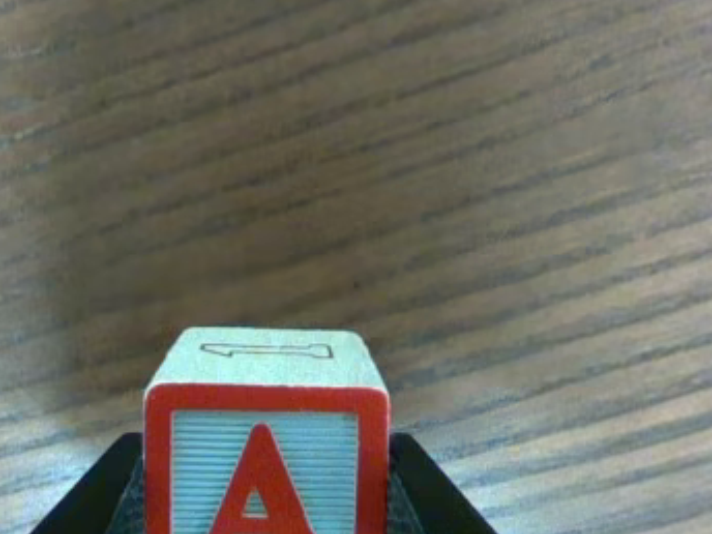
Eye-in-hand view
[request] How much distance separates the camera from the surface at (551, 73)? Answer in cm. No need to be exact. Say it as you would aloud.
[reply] eleven centimetres
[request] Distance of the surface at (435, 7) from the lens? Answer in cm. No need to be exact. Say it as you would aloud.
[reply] eleven centimetres
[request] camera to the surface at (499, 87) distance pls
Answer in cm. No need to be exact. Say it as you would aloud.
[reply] eleven centimetres
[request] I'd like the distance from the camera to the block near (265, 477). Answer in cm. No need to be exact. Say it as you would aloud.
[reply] nine centimetres
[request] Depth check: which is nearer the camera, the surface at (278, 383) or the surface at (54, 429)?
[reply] the surface at (278, 383)
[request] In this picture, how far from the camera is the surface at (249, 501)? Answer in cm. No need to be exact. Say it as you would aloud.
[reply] nine centimetres
